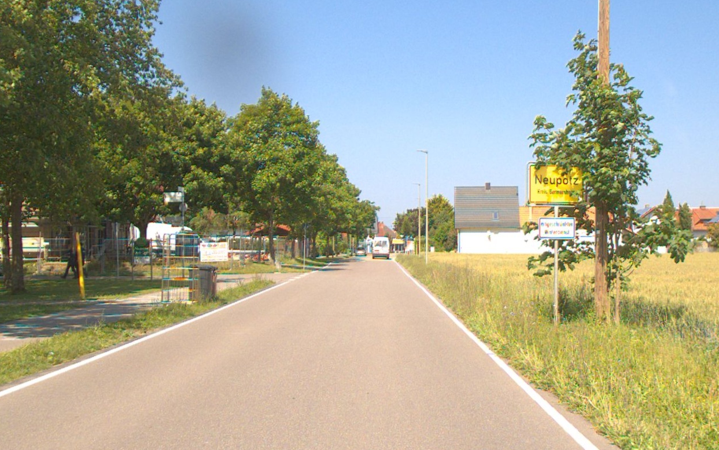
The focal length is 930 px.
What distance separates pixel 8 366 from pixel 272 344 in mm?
4278

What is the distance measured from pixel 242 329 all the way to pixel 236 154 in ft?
122

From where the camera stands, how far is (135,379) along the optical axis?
1098cm

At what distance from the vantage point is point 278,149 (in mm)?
57088

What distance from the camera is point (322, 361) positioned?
503 inches

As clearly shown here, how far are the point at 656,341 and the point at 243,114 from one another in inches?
1921

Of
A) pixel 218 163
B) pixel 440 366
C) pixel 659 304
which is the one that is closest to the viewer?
pixel 440 366

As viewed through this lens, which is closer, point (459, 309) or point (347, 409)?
point (347, 409)

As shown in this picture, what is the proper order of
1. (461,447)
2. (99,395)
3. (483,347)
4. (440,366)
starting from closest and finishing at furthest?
1. (461,447)
2. (99,395)
3. (440,366)
4. (483,347)

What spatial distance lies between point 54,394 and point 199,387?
59.1 inches

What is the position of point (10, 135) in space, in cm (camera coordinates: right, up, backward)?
(-1088, 266, -2971)

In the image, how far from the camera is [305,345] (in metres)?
14.9

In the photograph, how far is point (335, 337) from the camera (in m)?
16.0

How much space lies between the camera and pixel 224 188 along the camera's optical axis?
57.6 m

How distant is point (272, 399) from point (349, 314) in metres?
12.1

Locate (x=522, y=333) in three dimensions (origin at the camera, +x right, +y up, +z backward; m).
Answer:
(2.35, -1.49, -13.35)

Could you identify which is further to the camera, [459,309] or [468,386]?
[459,309]

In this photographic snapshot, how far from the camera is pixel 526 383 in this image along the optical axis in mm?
10619

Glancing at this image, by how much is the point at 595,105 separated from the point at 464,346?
437 cm

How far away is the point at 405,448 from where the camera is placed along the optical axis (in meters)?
7.14

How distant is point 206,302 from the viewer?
79.1 feet

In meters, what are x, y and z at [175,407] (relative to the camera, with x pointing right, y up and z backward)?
(-1.75, -1.66, -8.96)

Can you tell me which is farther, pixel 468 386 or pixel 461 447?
pixel 468 386
